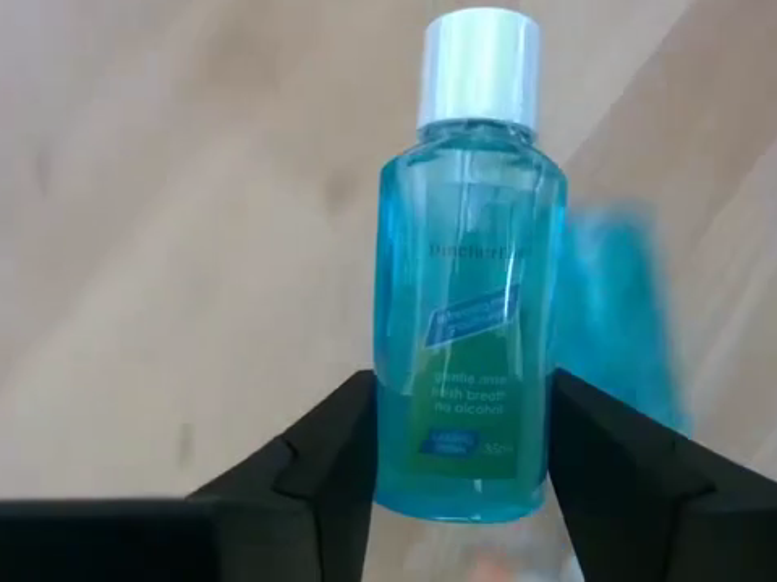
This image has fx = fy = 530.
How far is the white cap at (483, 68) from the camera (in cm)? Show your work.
Physical span: about 2.1 cm
Edge pixels: (423, 66), (538, 70)
Span in the image = sqrt((538 - 423)^2 + (70 - 66)^2) = 115 px
Depth = focal length * physical span / span in the image = 530 * 2.1 / 115 = 9.7 cm
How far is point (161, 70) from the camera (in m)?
0.175
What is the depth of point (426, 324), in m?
0.088
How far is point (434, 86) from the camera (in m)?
0.093
